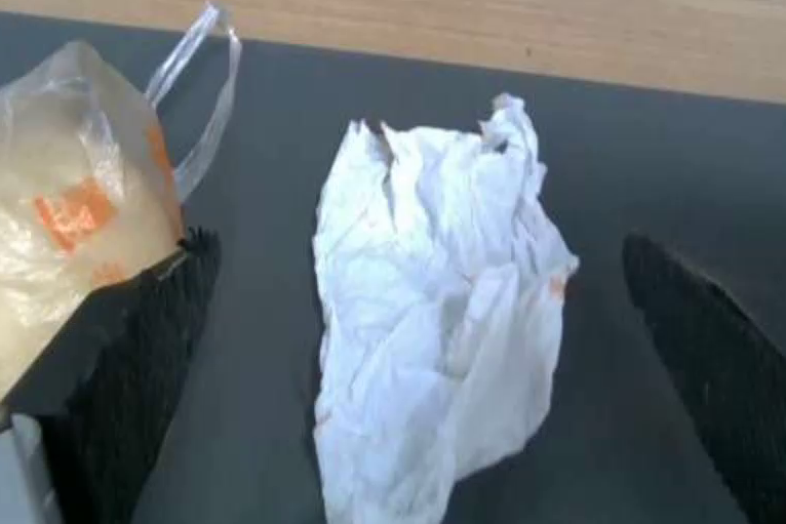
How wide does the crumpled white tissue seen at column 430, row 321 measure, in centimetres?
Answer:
It's about 7.6 centimetres across.
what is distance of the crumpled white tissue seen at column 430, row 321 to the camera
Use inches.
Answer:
6.0 inches or so.
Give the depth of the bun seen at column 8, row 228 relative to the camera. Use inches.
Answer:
The depth is 4.4 inches.
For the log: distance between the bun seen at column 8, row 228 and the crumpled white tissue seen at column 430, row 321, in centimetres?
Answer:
Somewhere around 10.8 centimetres.
